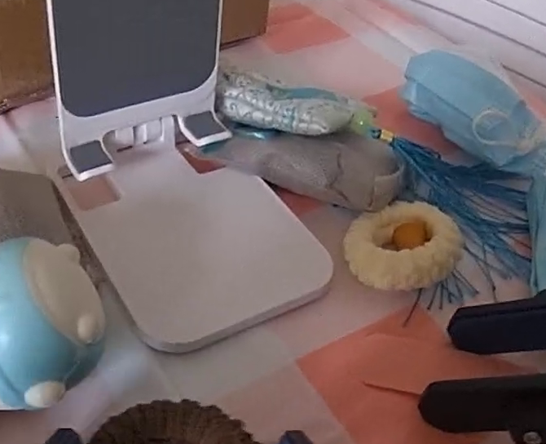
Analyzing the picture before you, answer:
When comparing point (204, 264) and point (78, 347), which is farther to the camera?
point (204, 264)

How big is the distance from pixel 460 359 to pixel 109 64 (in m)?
0.156

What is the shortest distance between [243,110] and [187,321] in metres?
0.098

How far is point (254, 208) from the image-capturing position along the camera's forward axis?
229 millimetres

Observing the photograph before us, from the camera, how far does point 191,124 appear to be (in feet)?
0.784

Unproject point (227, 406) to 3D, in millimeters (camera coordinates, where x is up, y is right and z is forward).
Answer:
(-53, -13, 171)

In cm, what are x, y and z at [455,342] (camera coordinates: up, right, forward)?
(-3.9, 6.2, 19.5)

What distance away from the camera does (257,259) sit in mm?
211

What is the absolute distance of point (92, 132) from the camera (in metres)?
0.217

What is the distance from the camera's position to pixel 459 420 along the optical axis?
6.45 inches

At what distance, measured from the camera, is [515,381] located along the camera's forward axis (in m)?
0.153

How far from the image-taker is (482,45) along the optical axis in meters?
0.474

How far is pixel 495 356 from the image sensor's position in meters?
0.196

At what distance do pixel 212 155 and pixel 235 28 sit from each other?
4.58 inches

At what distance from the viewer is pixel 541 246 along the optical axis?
0.210m

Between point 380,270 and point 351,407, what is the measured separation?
0.050m

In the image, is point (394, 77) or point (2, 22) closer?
point (2, 22)

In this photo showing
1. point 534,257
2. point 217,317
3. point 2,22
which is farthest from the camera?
point 2,22

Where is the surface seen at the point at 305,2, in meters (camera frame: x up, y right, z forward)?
(0.150, 0.025, 0.396)

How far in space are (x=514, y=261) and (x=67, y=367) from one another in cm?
17.6

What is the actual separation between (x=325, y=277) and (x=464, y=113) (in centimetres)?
10.4

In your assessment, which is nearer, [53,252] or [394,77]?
[53,252]

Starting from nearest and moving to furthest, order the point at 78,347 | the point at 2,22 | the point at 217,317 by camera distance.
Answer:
the point at 78,347 → the point at 217,317 → the point at 2,22
